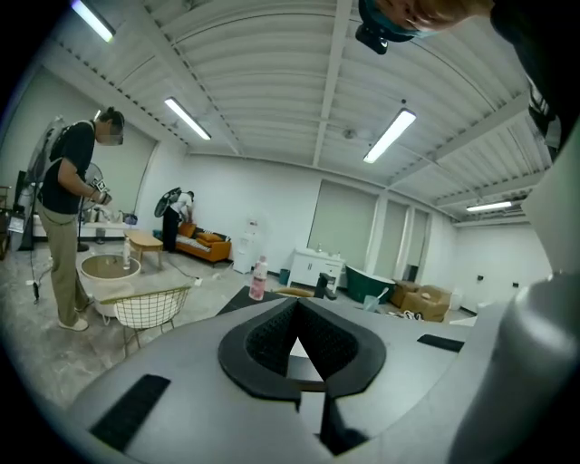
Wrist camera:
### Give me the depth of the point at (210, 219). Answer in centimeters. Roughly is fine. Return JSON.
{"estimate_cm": 316}

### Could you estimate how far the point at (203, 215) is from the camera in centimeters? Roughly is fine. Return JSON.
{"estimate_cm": 317}

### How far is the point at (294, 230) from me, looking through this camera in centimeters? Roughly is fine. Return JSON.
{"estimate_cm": 306}

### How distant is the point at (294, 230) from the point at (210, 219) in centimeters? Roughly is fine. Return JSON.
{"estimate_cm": 213}

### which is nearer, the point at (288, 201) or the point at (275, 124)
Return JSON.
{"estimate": "point at (275, 124)"}

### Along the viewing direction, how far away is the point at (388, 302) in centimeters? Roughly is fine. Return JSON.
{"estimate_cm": 239}

